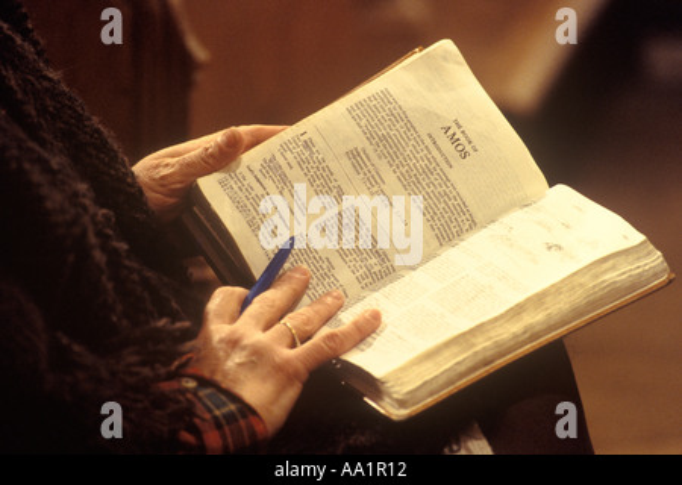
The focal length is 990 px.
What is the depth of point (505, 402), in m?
0.716
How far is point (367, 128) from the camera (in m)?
0.758
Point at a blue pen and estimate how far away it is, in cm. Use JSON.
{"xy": [269, 273], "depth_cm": 73.2}
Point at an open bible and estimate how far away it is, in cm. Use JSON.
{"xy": [425, 232], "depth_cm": 74.4}
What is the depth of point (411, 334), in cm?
68.3
